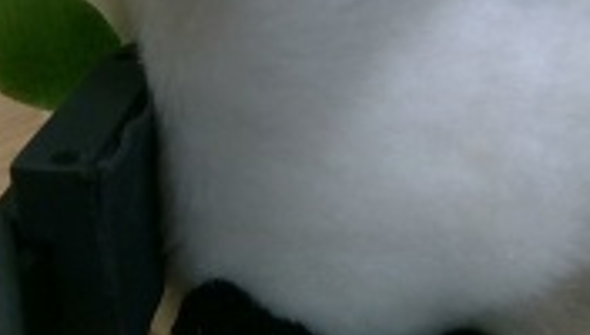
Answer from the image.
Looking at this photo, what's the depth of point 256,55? approximately 7.3 centimeters
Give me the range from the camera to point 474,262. approximately 7.5 centimeters
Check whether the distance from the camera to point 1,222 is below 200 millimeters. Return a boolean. true
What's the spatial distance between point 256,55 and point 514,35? approximately 2.8 centimeters
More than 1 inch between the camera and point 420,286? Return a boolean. true
